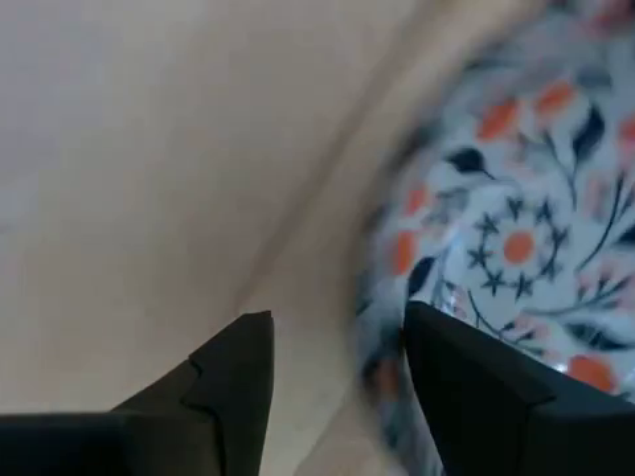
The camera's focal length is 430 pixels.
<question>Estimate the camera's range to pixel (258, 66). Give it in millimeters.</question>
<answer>116 millimeters</answer>
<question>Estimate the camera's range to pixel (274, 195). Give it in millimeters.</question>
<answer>121 millimeters</answer>
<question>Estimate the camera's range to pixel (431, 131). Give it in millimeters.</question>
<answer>128 millimeters</answer>
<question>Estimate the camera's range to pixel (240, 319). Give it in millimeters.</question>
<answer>94 millimeters</answer>
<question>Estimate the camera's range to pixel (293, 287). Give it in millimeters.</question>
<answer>125 millimeters</answer>
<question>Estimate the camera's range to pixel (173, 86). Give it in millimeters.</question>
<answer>111 millimeters</answer>
